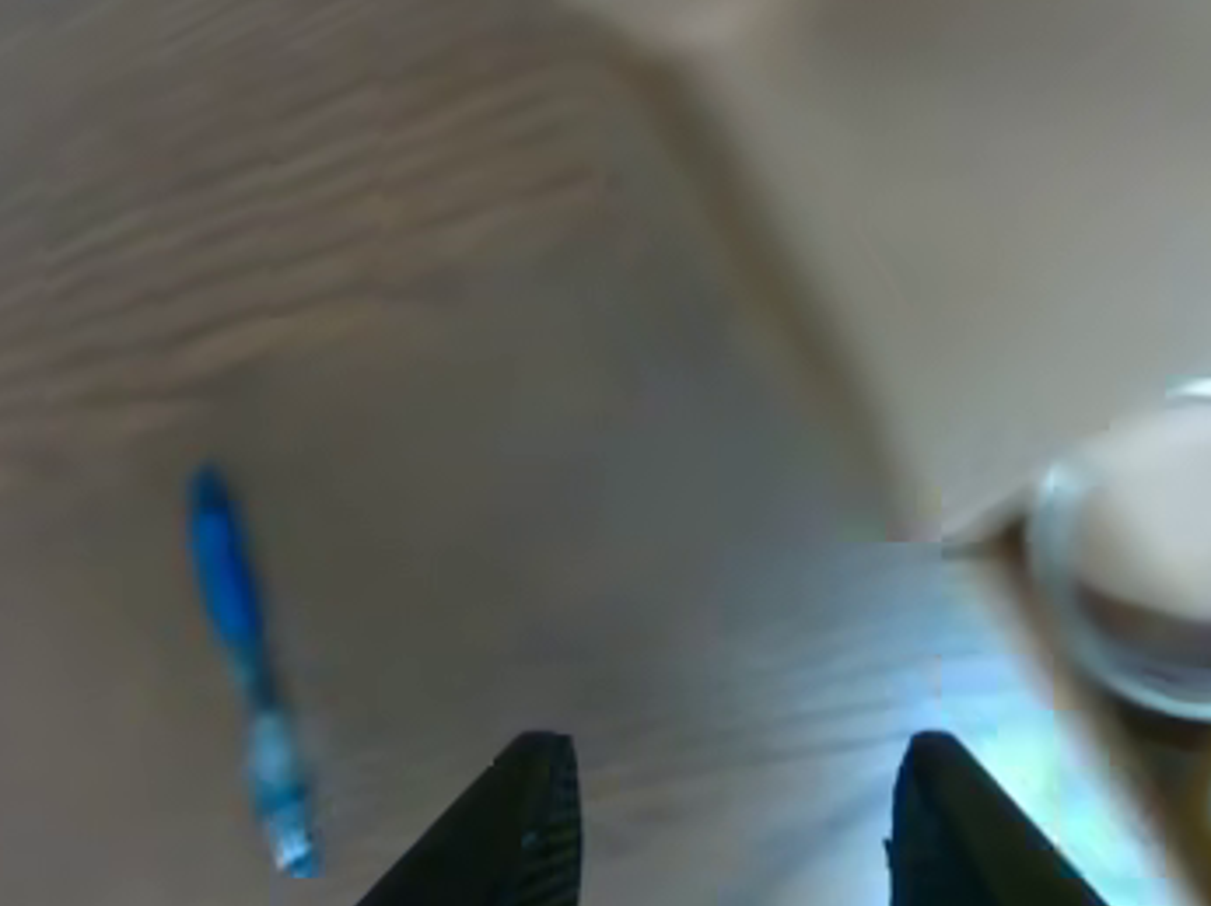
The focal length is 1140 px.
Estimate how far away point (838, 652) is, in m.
0.341
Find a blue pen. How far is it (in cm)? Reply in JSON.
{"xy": [215, 529], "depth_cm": 37.4}
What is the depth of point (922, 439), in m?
0.248
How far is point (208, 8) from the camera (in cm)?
36.9
